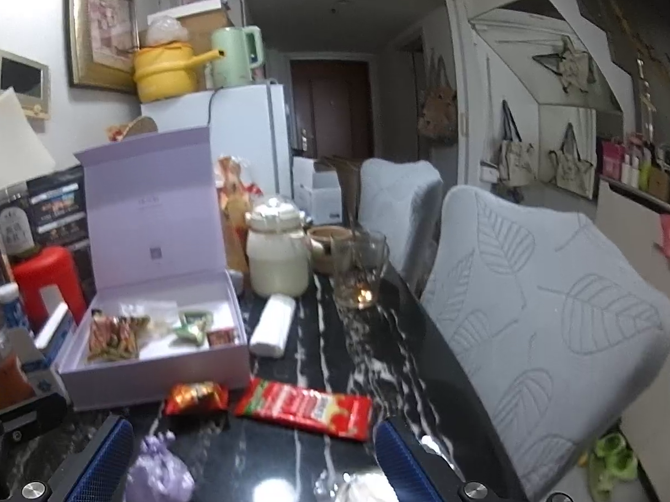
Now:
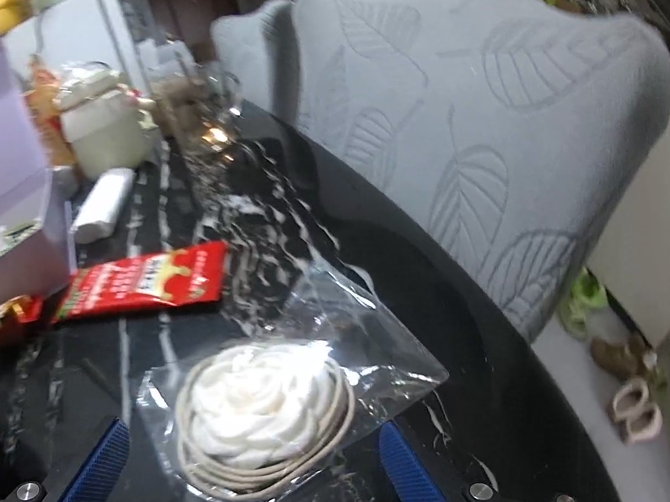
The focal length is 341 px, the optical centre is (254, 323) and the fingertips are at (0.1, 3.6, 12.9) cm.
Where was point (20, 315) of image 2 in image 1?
[217, 401]
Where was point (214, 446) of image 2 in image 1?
out of view
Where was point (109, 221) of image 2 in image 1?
[282, 347]
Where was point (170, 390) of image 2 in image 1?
[330, 486]
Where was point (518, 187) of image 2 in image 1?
[555, 404]
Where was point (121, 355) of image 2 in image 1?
[296, 456]
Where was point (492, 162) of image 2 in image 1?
[546, 382]
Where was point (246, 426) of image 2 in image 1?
out of view
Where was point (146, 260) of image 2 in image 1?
[316, 395]
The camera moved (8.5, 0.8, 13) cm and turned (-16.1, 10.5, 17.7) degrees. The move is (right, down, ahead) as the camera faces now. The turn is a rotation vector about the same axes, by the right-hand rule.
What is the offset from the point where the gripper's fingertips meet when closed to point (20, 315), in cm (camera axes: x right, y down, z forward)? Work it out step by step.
In image 1: (217, 401)
Lens distortion: too large to triangulate
Depth ≈ 20.6 cm
Right of the camera ≈ -17.1 cm
Down from the camera ≈ -0.6 cm
Offset = (right, down, depth) − fingertips = (-17.1, -0.6, 20.6) − (0.1, 3.6, 12.9) = (-17.2, -4.2, 7.7) cm
Between the fingers? no
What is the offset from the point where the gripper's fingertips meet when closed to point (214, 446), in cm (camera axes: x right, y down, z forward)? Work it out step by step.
In image 1: out of view, so can't triangulate
Depth ≈ 13.1 cm
Right of the camera ≈ -1.6 cm
Down from the camera ≈ 5.0 cm
Offset = (right, down, depth) − fingertips = (-1.6, 5.0, 13.1) − (0.1, 3.6, 12.9) = (-1.7, 1.4, 0.2) cm
Between the fingers? maybe
